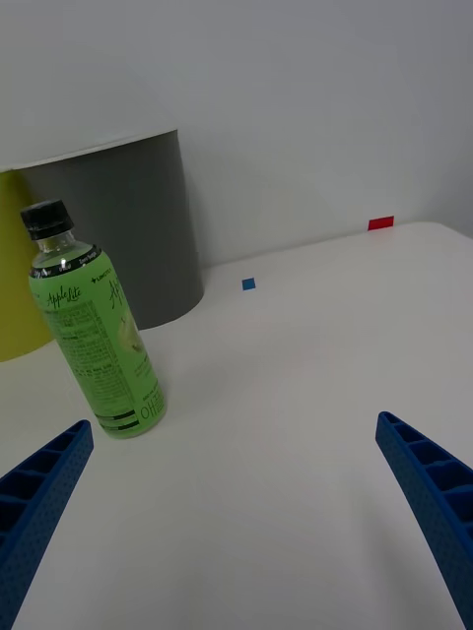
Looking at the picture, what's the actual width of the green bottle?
0.061 m.

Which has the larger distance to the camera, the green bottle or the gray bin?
The gray bin.

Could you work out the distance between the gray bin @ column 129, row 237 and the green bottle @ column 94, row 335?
0.193 m.

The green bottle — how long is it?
0.206 m.

